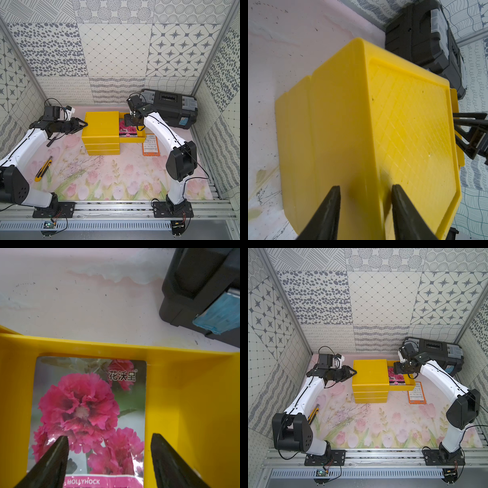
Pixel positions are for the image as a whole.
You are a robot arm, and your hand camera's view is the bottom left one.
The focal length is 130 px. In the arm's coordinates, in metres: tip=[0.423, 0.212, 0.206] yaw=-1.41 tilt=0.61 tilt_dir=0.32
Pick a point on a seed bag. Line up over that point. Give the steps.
Seed bag: at (88, 404)
Spot straight below the gripper: (113, 427)
Error right in the picture ≈ -0.023 m
Error up in the picture ≈ 0.020 m
Picture right, in the arm's axes = (cos(yaw), sin(yaw)) = (cos(-1.41), sin(-1.41)) = (0.160, -0.987)
Picture up, in the arm's axes = (-sin(yaw), cos(yaw)) = (0.987, 0.160)
Move = error right × picture right + error up × picture up = -0.023 × (0.160, -0.987) + 0.020 × (0.987, 0.160) = (0.016, 0.026) m
New position = tip + move = (0.423, 0.212) + (0.016, 0.026) = (0.439, 0.238) m
Distance to move = √(0.016² + 0.026²) = 0.031 m
Lined up already (within 0.02 m)? 0.031 ≥ 0.02, so no
